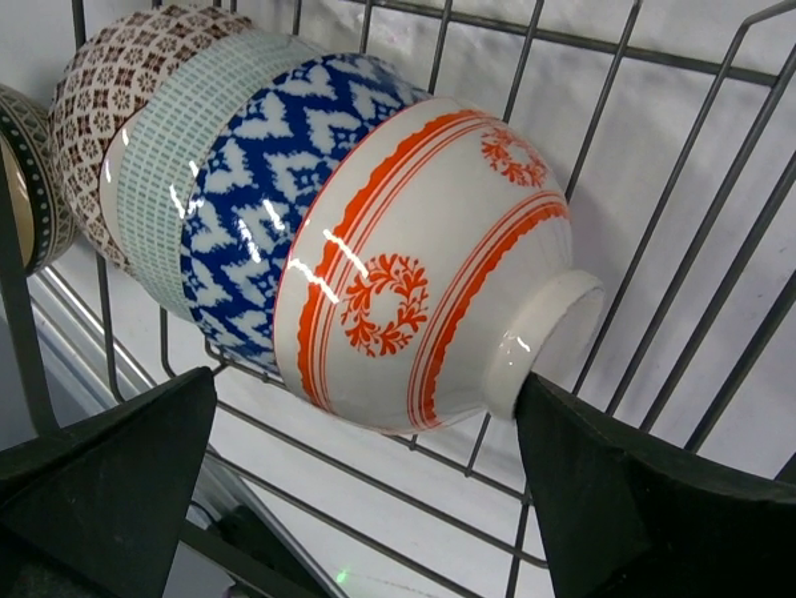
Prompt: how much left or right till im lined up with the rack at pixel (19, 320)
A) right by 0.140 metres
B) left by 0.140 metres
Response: B

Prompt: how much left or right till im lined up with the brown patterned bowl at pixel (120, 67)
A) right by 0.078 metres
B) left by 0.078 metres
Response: B

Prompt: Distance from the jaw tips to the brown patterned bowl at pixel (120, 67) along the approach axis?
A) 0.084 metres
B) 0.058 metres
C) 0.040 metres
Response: A

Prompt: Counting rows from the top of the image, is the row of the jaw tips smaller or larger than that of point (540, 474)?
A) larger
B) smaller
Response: B

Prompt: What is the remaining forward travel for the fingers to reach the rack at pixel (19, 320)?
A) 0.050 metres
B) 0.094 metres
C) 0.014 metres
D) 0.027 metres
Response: A

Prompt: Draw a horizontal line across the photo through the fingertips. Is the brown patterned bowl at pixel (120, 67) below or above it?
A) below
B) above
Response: B

